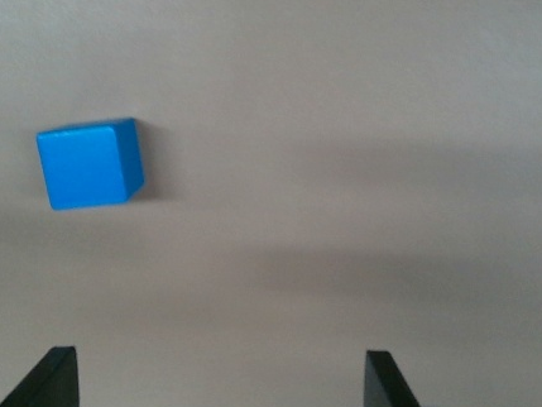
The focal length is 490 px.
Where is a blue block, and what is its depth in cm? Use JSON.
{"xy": [91, 159], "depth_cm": 29.7}
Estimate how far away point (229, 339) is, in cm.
37.5
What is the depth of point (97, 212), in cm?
35.2
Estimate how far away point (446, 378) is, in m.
0.382
